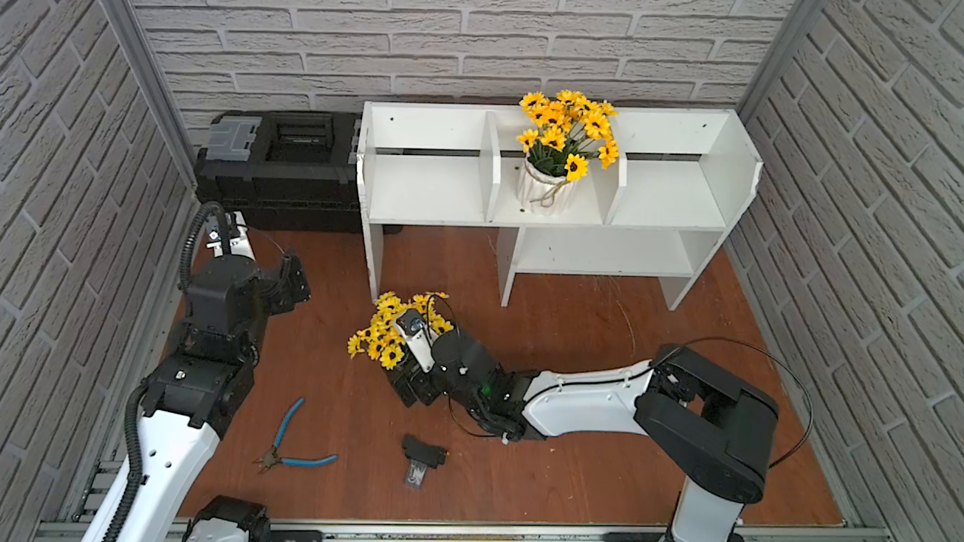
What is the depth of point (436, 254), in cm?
110.1
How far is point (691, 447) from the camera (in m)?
0.469
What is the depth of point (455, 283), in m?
1.065
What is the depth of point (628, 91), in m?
1.097
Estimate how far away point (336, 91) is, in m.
1.112
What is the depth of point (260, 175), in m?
1.016
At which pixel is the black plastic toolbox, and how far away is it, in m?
(269, 170), 1.016 m
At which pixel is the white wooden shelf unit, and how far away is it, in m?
(678, 178), 0.902 m
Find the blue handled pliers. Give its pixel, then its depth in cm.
(273, 459), 84.0 cm
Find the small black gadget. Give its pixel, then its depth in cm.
(421, 458), 83.5 cm
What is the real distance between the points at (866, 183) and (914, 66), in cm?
17.4
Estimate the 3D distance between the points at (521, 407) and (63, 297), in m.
0.700
